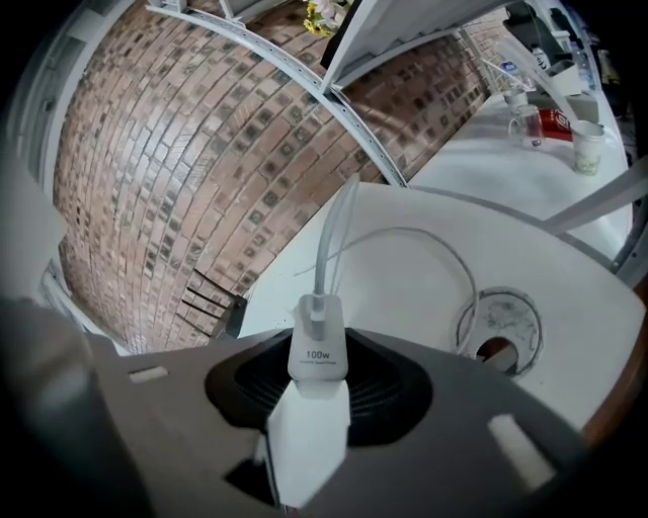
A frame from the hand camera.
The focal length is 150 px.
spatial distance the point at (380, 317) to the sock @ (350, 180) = Sock not found
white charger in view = Yes
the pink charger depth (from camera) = Not found
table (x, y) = (405, 272)
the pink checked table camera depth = Pink checked table not visible
